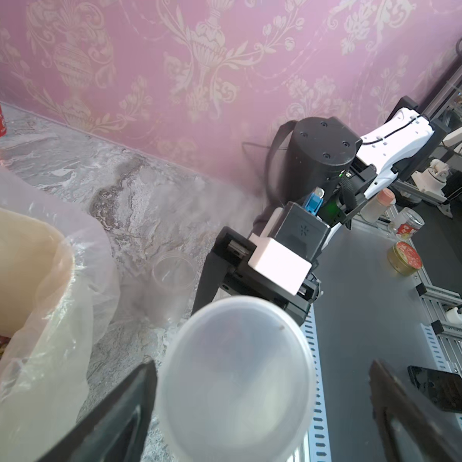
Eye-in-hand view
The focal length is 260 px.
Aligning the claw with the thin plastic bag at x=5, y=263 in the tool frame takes 21.2 centimetres left and 3.4 centimetres down.
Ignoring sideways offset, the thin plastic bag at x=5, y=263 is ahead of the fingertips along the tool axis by 11.5 centimetres.
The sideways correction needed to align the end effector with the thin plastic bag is 21.2 centimetres left.
